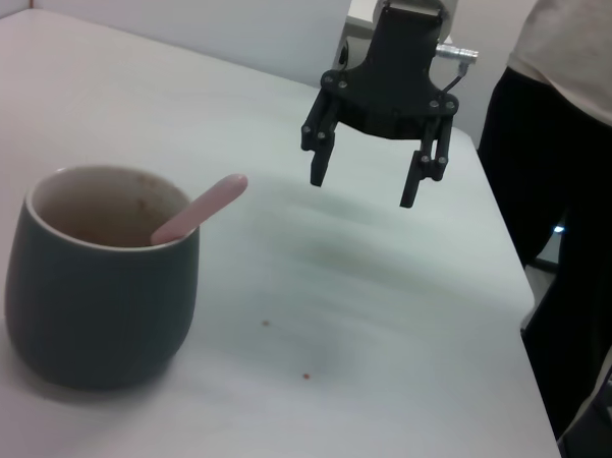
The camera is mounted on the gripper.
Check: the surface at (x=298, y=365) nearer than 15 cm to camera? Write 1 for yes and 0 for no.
0
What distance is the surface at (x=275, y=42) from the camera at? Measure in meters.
Looks like 0.783 m.
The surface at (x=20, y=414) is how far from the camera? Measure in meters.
It's about 0.282 m away.
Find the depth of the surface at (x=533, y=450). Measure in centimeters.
I'd estimate 34.8 cm.
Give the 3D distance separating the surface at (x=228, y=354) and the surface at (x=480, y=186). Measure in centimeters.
That's roughly 40.6 cm.
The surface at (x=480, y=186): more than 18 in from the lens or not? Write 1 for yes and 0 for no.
1
